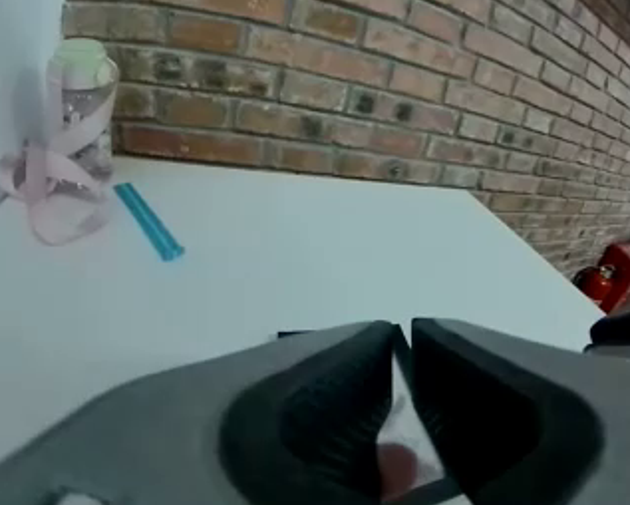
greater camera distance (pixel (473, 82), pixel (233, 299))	Pixel (473, 82).
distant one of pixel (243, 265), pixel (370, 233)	Pixel (370, 233).
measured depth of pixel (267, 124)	472 millimeters.
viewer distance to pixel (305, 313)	298 millimeters.
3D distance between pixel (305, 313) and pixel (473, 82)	525 millimeters.
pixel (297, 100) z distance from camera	454 millimeters.
